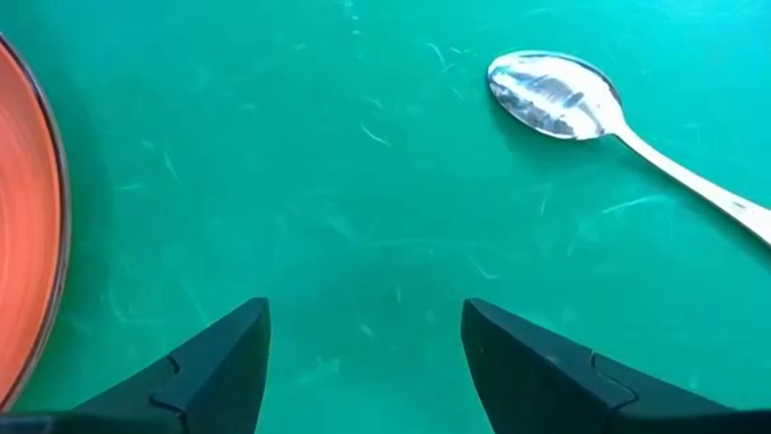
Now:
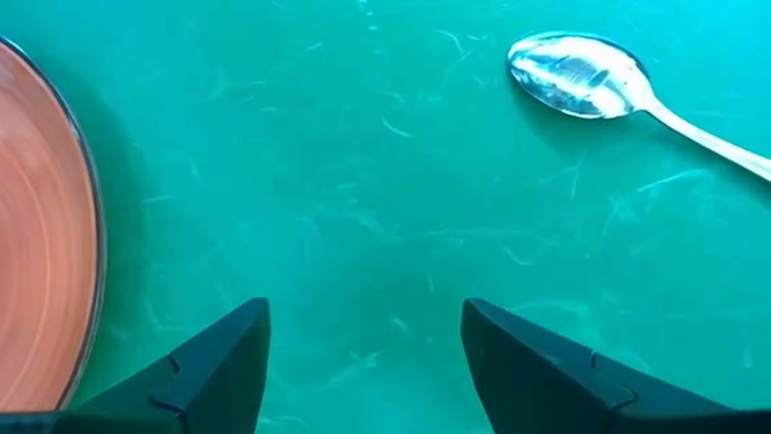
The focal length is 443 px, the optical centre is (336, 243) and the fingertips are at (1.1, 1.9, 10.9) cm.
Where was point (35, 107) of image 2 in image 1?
out of view
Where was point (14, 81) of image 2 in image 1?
out of view
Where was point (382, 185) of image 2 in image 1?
[357, 191]
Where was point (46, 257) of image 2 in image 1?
[5, 240]
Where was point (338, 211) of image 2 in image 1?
[313, 213]
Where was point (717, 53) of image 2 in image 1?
[685, 85]
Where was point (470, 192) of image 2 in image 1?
[442, 203]
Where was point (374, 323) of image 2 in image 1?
[341, 329]
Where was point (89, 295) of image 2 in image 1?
[49, 283]
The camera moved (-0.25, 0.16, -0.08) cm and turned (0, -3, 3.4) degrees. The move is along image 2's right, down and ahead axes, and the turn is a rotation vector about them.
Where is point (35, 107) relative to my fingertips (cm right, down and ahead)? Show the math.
In image 1: out of view, so can't triangulate
Depth ≈ 22.5 cm
Right of the camera ≈ -15.5 cm
Down from the camera ≈ -7.0 cm
From the fingertips = (right, down, depth) − fingertips = (-15.5, -7.0, 22.5) − (1.1, 1.9, 10.9) = (-16.6, -8.9, 11.6) cm
Between the fingers? no
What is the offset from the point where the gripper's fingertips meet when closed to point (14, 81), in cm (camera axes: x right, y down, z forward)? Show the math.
In image 1: out of view, so can't triangulate
Depth ≈ 22.7 cm
Right of the camera ≈ -16.8 cm
Down from the camera ≈ -8.4 cm
From the fingertips = (right, down, depth) − fingertips = (-16.8, -8.4, 22.7) − (1.1, 1.9, 10.9) = (-17.9, -10.3, 11.8) cm
Between the fingers? no
